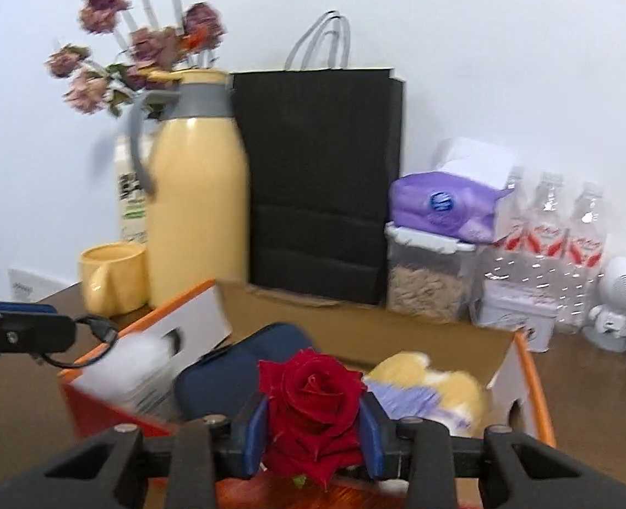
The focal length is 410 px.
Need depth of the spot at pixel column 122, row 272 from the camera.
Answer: It's 493mm away.
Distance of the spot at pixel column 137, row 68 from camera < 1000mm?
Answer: Yes.
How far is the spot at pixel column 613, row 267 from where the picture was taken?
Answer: Close to 478mm.
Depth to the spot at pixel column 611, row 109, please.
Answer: Roughly 467mm.
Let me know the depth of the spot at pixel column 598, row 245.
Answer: Close to 478mm.
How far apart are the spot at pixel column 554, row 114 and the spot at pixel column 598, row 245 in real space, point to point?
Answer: ~201mm
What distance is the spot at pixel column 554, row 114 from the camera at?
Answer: About 507mm.
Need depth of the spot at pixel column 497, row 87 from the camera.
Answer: About 531mm from the camera.
